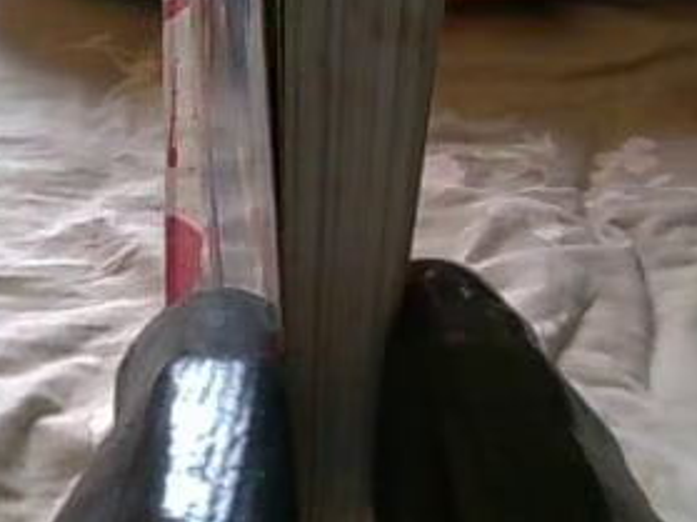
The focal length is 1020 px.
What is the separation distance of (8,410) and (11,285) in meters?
0.095

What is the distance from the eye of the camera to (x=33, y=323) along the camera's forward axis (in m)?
0.492

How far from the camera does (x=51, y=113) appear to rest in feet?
2.149

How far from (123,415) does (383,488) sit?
25mm

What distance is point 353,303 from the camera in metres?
0.087

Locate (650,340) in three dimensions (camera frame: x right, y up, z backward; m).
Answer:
(0.147, -0.040, -0.497)

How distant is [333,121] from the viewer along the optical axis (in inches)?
3.24

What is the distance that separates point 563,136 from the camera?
637mm

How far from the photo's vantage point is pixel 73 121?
25.47 inches

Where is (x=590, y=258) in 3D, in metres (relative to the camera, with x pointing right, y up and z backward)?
(0.128, 0.001, -0.545)

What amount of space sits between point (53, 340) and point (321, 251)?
0.424m

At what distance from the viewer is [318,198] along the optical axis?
3.31 inches

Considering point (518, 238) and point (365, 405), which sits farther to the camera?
point (518, 238)

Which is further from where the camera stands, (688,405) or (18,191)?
(18,191)

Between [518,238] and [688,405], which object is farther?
[518,238]

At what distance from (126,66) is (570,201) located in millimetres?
325

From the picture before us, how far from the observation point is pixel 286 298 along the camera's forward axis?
0.281 ft
